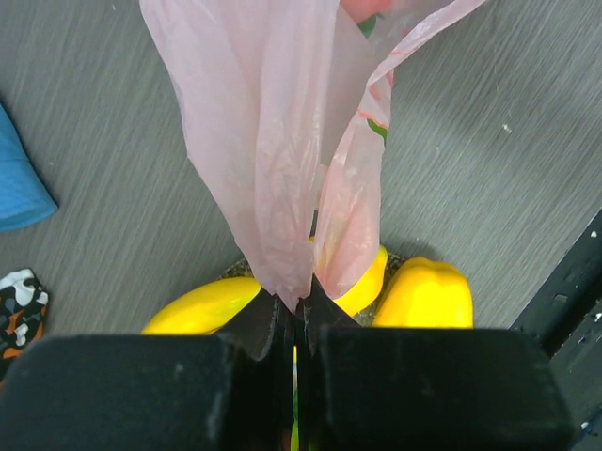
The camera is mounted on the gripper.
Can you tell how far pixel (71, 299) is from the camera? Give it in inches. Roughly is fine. 15 in
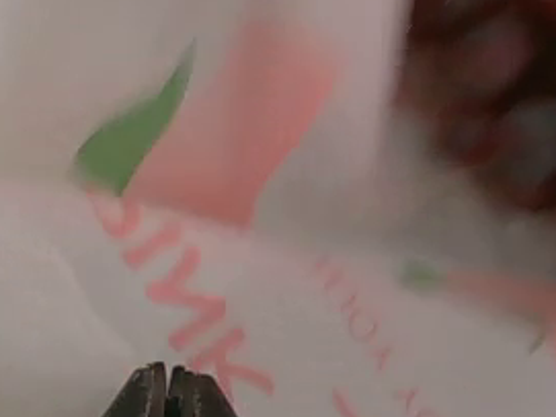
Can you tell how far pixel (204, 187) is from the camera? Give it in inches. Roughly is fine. 10 in
